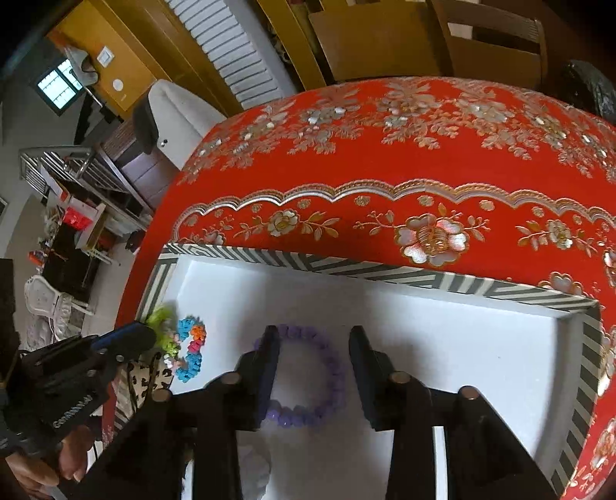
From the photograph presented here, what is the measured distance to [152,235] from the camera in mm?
287

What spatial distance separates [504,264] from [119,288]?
2.493 metres

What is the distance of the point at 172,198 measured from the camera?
12.11 inches

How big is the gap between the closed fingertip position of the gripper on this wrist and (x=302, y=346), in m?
0.018

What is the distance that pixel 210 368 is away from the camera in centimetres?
16.0

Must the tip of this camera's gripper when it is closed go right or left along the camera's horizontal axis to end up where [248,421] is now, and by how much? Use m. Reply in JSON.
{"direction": "left", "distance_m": 0.022}

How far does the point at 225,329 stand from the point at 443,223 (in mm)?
177

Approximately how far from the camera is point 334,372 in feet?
0.426

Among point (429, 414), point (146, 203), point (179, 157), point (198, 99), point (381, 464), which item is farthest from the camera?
point (146, 203)

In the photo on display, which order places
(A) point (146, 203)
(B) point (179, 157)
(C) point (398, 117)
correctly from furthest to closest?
(A) point (146, 203) → (B) point (179, 157) → (C) point (398, 117)

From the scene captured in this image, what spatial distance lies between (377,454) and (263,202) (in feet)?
0.730

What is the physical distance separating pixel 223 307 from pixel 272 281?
0.047 meters

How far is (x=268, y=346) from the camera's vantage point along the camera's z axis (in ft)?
0.340

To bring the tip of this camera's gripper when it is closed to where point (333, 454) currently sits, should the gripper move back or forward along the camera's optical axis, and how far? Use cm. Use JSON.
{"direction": "back", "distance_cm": 2.0}

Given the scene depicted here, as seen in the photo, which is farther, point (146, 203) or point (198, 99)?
point (146, 203)

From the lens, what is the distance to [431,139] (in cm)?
18.1

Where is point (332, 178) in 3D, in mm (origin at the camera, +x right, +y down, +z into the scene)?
(19, -84, 199)

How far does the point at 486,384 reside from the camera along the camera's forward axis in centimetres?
9.4

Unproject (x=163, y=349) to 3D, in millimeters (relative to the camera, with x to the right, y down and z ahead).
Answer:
(-129, 67, 172)

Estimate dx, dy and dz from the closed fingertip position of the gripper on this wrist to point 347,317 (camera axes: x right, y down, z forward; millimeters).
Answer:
(21, -10, 11)

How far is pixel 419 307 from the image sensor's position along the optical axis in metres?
0.126

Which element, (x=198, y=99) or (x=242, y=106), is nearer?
(x=198, y=99)

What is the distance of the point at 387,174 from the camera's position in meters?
0.180

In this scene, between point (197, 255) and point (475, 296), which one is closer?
point (475, 296)

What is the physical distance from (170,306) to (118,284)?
7.618ft

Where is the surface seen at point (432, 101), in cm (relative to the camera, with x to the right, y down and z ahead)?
(14.9, -21.0, 20.5)
